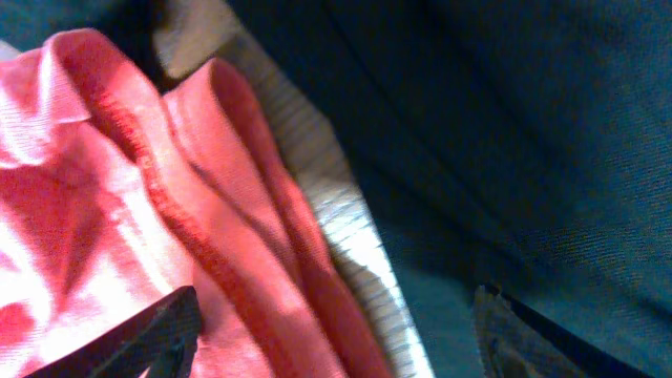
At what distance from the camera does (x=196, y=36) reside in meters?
0.11

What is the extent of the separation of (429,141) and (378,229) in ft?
0.11

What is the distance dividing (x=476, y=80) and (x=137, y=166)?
9.9 centimetres

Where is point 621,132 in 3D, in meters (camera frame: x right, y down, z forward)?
(0.065, -0.012, 0.076)

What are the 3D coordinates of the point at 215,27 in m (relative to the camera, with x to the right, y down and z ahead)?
(-0.038, -0.051, 0.108)

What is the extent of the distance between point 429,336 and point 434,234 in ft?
0.11

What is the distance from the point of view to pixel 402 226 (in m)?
0.10

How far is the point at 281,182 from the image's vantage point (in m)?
0.11

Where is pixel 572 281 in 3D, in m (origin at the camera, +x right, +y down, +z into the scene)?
(0.062, 0.025, 0.088)

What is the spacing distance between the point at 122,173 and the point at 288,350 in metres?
0.07

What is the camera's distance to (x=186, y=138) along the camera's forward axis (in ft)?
0.33

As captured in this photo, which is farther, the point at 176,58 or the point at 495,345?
the point at 176,58

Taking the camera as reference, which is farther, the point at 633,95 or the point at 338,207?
the point at 338,207

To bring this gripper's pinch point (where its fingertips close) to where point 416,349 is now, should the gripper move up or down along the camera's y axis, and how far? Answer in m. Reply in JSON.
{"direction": "down", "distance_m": 0.020}

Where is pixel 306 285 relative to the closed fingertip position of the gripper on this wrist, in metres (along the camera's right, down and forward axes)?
(-0.008, -0.003, 0.015)

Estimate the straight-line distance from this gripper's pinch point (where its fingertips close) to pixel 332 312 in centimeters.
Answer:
1.8

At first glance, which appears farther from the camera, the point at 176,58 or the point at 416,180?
the point at 176,58

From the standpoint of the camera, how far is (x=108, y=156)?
0.10 meters

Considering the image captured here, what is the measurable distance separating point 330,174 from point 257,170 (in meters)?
0.02

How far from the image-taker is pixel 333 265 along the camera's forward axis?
0.383 ft

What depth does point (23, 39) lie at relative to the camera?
4.27 inches

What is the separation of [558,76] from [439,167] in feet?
0.11

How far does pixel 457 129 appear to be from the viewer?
0.283 ft

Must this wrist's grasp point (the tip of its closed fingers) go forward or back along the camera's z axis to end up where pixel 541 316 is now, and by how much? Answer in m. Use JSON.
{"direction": "back", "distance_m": 0.022}

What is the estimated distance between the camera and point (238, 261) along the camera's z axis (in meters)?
0.10
